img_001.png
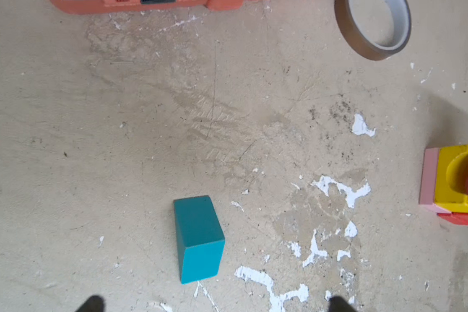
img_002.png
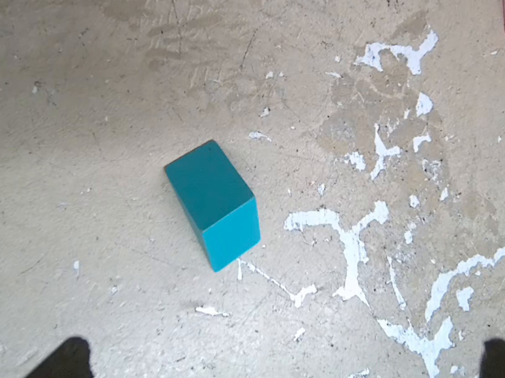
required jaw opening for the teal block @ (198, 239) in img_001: 3.3 cm
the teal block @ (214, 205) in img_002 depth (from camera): 19.7 cm
